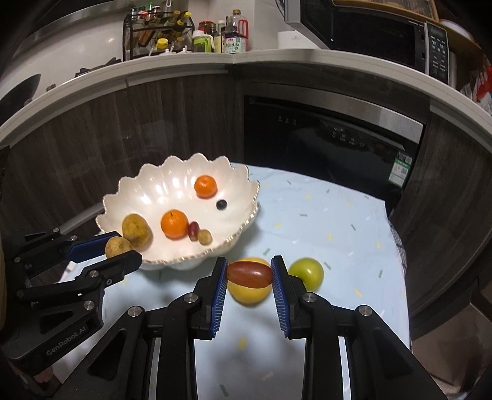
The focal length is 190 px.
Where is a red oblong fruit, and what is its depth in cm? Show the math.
Pixel: (250, 274)
Edge pixels: (248, 287), (250, 261)
Span in the image = sqrt((250 - 248)^2 + (287 - 261)^2) = 26 px
Real span: about 1.6 cm
Distance = focal length * real span / span in the image = 190 * 1.6 / 26 = 11.7 cm
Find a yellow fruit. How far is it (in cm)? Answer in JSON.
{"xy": [117, 245], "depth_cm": 12.3}
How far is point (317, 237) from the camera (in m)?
0.308
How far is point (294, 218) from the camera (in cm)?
34.4
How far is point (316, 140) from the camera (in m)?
0.495
